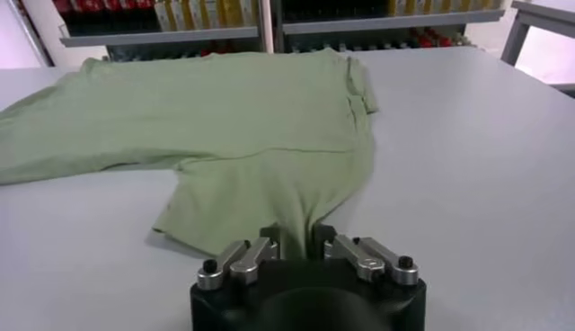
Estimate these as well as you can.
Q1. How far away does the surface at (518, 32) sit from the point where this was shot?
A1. 104.4 cm

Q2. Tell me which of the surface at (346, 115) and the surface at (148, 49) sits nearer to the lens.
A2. the surface at (346, 115)

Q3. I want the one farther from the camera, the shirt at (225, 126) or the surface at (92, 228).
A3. the shirt at (225, 126)

